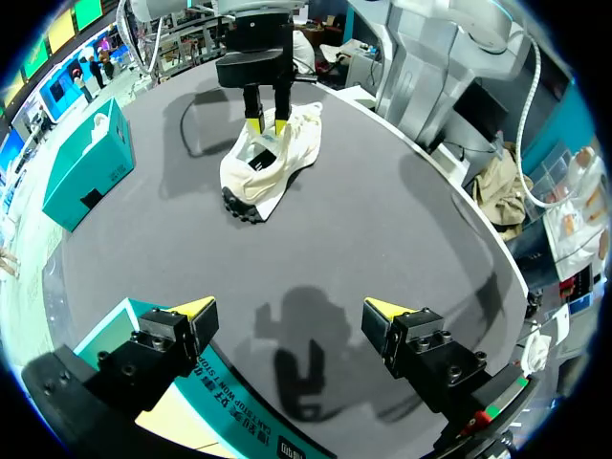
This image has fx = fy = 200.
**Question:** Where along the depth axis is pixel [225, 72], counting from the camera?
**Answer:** 14.4 centimeters

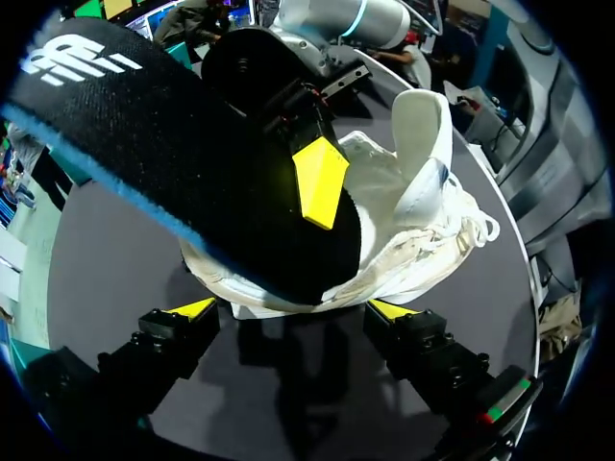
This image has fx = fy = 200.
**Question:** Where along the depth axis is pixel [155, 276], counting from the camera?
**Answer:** 18.6 centimeters

